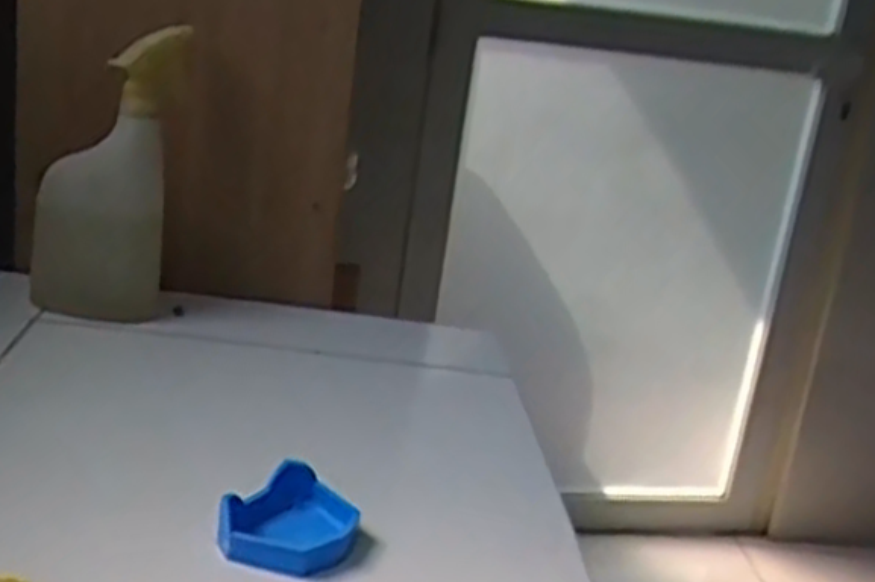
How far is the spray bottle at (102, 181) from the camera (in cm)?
89.5
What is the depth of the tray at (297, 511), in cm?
60.9
